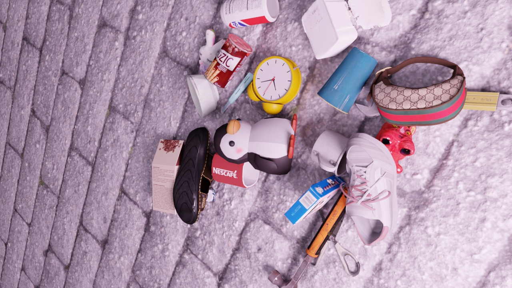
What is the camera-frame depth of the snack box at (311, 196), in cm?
77.6
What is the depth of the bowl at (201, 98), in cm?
97.4
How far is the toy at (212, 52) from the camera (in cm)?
98.3
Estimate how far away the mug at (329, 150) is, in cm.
77.3
